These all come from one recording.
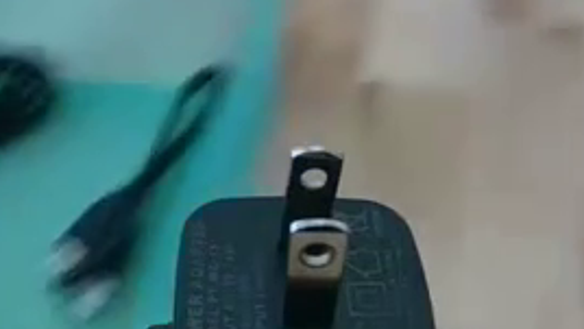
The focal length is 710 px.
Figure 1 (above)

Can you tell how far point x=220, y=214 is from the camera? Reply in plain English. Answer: Roughly 0.100 m.
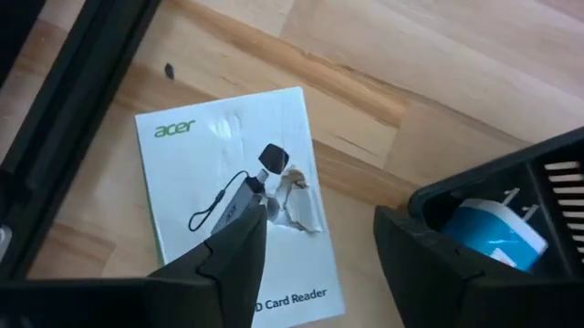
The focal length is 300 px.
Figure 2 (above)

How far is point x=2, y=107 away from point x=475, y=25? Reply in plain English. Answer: Looks like 0.367 m.
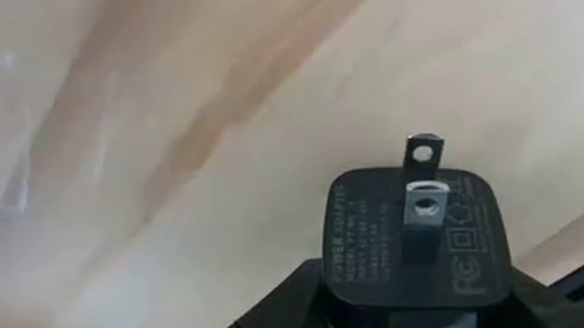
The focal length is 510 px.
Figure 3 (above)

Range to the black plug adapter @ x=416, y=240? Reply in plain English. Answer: It's 0.085 m away.
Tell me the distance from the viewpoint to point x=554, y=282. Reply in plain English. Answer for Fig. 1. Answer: About 0.254 m from the camera.
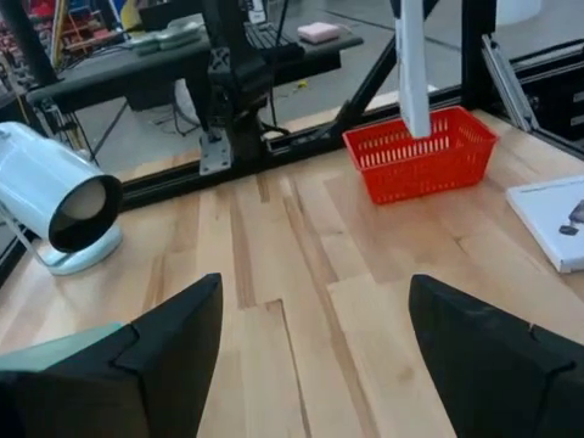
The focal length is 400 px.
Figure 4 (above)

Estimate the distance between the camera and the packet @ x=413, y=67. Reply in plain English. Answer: 0.339 m from the camera.
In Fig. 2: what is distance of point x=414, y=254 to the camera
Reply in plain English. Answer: 0.077 m, roughly.
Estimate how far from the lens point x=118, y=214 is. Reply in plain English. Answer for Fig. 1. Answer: Roughly 0.270 m.
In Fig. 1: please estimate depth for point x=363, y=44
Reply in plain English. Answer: It's roughly 0.359 m from the lens.
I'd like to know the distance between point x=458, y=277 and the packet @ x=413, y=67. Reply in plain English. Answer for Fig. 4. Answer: Roughly 0.200 m.
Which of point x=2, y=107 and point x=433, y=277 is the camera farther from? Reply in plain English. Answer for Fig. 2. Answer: Point x=2, y=107.
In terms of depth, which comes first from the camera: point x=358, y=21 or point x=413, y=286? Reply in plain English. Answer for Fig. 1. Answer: Point x=413, y=286 is the nearer one.
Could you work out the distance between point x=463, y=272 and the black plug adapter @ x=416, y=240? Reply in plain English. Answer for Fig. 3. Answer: roughly 0.010 m
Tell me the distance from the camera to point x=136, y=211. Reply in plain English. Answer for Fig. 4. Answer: Maybe 0.696 m.
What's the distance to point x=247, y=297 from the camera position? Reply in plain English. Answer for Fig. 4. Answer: It's roughly 0.432 m from the lens.
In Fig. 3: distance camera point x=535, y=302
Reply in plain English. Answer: The camera is 0.077 m from point x=535, y=302.
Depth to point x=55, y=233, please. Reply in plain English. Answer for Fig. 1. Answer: Point x=55, y=233 sits about 0.285 m away.
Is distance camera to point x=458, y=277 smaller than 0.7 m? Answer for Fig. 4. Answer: yes
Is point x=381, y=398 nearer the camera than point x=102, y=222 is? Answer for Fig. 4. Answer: yes
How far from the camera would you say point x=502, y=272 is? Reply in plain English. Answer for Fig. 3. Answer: I'd estimate 0.083 m.
